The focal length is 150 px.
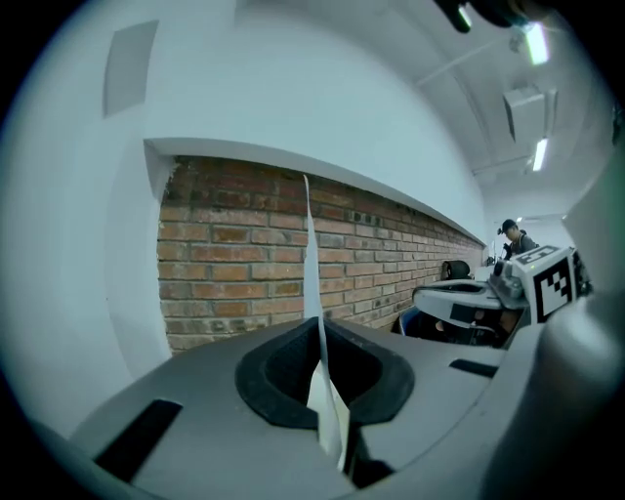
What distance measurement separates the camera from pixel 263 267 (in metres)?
0.46

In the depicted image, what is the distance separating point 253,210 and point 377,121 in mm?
647

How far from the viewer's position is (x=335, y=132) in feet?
1.33

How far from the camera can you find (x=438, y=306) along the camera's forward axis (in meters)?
0.13

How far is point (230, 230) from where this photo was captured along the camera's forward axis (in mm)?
421

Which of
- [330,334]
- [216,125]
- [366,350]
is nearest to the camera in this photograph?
[366,350]

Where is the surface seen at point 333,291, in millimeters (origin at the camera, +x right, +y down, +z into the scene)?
(74, 175, 574)

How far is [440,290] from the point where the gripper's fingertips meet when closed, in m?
0.15

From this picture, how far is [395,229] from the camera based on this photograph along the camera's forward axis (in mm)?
755

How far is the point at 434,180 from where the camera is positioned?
72.7cm

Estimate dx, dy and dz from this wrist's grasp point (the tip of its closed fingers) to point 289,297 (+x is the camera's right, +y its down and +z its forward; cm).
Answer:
(-9.7, 12.0, 38.8)

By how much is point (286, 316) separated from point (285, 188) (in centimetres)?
45.5

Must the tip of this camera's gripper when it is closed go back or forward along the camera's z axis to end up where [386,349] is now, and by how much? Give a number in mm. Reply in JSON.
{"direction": "back", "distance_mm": 51}

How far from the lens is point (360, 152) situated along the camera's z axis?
0.45 metres

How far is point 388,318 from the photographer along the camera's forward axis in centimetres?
72.0

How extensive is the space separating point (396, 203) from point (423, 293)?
2.517ft

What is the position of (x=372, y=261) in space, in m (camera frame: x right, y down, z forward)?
(0.272, 0.063, 0.670)

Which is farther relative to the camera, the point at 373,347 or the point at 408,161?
the point at 408,161

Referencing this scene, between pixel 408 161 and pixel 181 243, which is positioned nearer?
pixel 181 243

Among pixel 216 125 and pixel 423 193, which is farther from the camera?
pixel 423 193

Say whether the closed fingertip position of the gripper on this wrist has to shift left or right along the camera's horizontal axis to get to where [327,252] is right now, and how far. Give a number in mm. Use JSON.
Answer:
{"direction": "right", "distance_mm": 41}

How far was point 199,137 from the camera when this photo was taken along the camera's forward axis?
0.812ft

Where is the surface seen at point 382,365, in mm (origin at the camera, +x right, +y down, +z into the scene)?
(28, 49, 48)

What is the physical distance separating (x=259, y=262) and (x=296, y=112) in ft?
1.57

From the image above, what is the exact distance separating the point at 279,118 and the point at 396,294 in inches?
37.09

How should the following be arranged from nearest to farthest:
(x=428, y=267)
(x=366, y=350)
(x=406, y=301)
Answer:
(x=366, y=350) < (x=406, y=301) < (x=428, y=267)

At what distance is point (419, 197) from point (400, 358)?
0.81m
